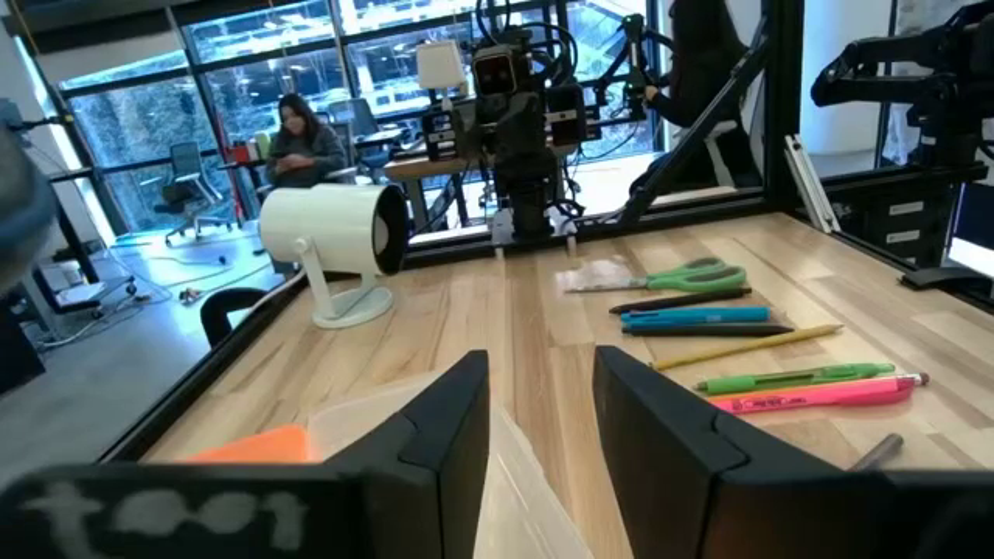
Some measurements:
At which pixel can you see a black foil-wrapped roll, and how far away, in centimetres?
This photo doesn't show any black foil-wrapped roll.

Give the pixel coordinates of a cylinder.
[333, 233]

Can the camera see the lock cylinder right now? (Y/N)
N

